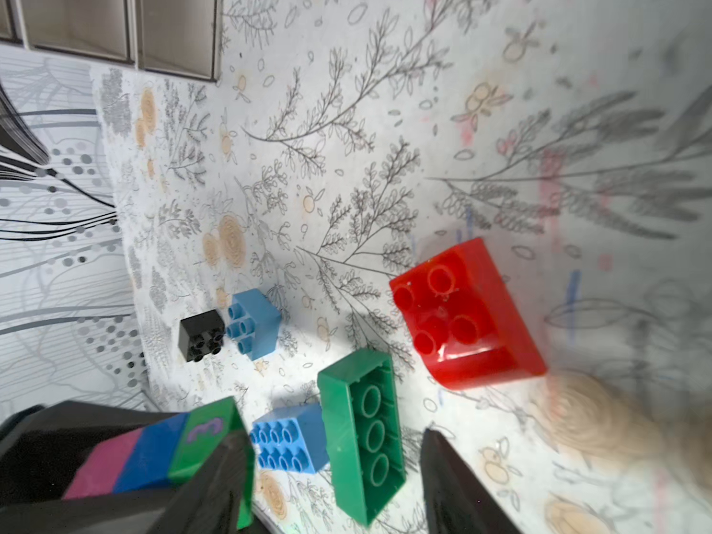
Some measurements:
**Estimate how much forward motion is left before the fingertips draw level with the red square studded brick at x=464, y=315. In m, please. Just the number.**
0.020

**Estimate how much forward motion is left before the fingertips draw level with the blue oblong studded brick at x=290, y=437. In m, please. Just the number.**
0.065

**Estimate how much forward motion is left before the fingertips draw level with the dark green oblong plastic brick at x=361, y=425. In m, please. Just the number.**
0.036

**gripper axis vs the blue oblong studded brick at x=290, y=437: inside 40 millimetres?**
no

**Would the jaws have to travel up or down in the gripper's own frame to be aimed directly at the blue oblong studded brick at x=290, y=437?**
down

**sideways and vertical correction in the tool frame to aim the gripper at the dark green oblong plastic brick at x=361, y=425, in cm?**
right: 1.2 / down: 3.6

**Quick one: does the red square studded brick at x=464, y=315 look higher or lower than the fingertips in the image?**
higher

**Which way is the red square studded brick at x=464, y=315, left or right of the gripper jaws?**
right

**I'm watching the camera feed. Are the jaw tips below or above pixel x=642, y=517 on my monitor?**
above

